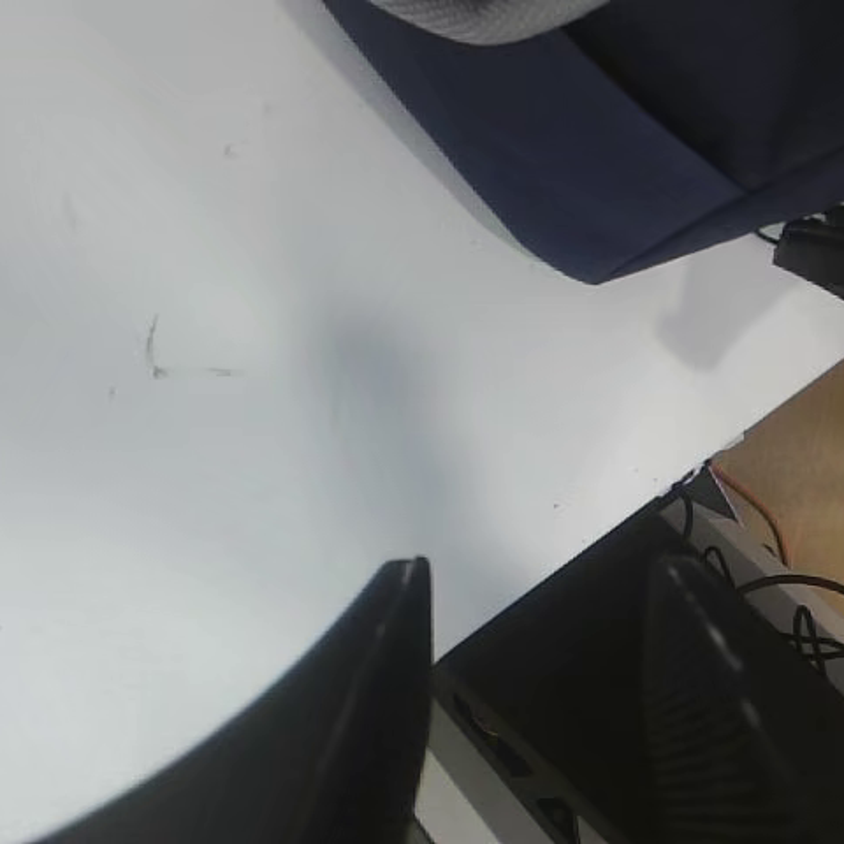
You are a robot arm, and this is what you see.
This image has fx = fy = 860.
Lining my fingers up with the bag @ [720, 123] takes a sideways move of 4.4 cm right.
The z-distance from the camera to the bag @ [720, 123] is 21.4 cm.
